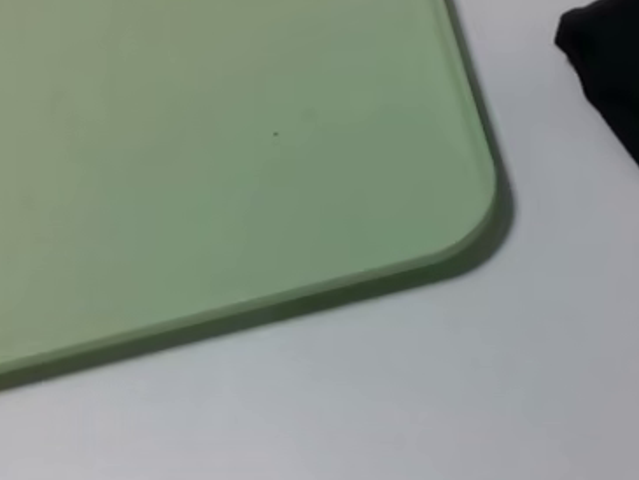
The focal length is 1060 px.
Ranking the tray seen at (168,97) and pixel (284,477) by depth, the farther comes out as the tray seen at (168,97).
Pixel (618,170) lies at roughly 41.8 cm from the camera.
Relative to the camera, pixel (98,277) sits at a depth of 43.9 cm.
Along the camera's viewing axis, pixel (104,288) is 43.6 cm out.
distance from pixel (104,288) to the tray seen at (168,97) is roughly 9.8 cm
